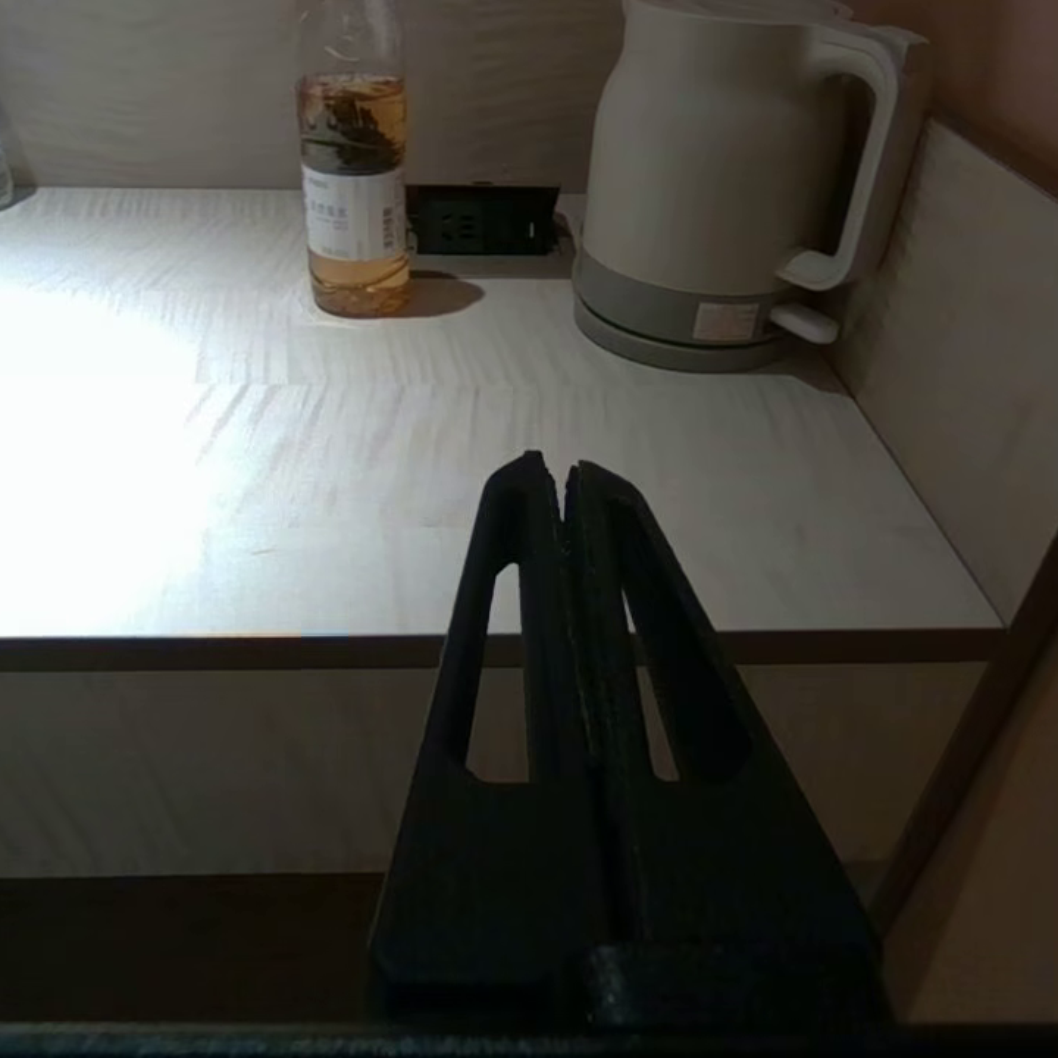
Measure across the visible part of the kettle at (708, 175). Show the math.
Physical span ≈ 16.9 cm
Edge pixels: (592, 148), (892, 218)
Span in pixels = √((892 - 592)² + (218 - 148)²) = 308 px
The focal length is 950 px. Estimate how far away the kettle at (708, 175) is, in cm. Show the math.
Depth = focal length × physical span / span in pixels = 950 × 16.9 / 308 = 52.1 cm
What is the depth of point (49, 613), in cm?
38.3
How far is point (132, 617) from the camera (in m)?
0.385
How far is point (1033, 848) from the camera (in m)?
0.438
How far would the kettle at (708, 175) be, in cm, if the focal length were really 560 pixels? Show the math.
Depth = focal length × physical span / span in pixels = 560 × 16.9 / 308 = 30.7 cm
